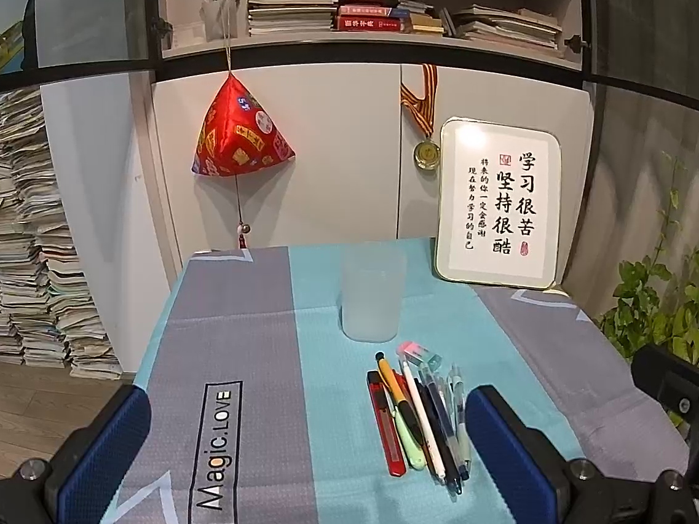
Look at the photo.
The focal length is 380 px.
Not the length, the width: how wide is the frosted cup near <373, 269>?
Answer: 66 millimeters
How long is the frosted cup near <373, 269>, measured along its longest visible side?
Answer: 111 millimeters
